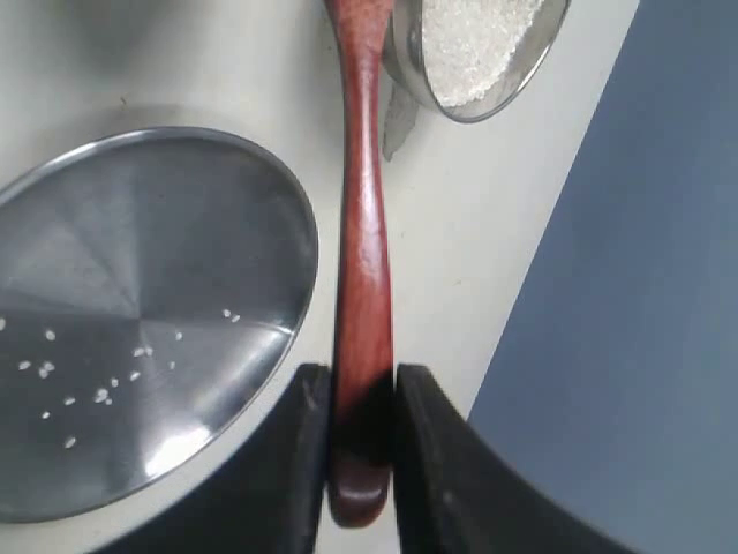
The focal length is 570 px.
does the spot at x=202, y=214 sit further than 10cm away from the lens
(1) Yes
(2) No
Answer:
(1) Yes
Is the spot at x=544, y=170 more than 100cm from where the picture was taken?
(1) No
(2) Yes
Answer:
(1) No
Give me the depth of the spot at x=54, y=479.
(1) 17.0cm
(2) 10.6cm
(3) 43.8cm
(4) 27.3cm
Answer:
(4) 27.3cm
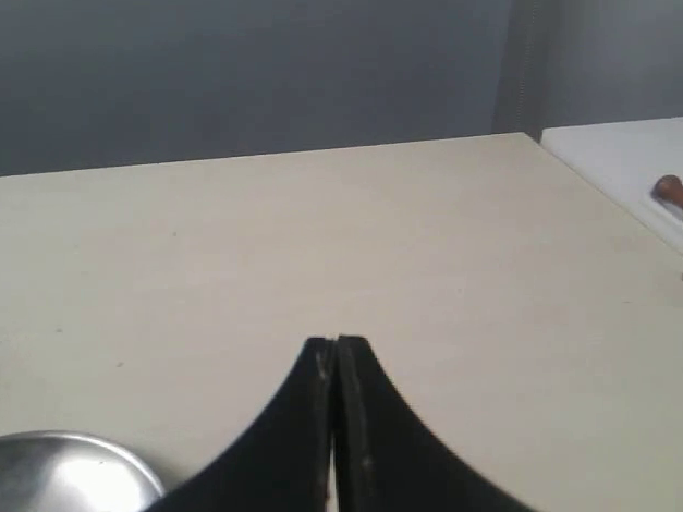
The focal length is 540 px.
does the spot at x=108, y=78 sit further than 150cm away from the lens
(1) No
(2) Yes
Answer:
(1) No
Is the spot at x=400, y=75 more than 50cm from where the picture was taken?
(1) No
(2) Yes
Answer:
(2) Yes
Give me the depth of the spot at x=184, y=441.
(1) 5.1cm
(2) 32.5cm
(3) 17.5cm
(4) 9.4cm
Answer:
(2) 32.5cm
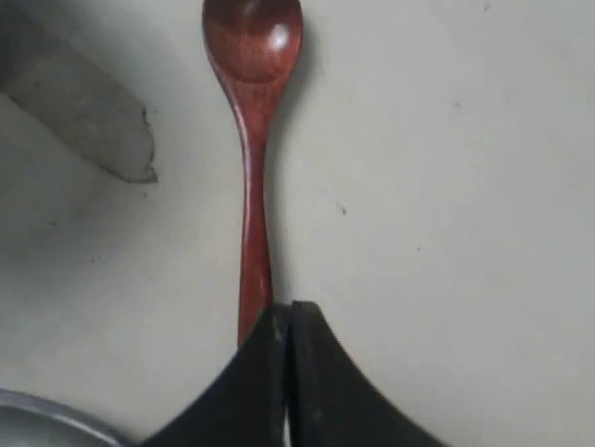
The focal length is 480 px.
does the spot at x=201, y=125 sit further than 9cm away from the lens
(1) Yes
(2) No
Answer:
(1) Yes
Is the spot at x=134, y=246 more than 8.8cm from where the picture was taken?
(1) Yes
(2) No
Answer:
(1) Yes
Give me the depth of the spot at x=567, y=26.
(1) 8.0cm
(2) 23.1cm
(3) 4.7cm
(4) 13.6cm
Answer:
(2) 23.1cm
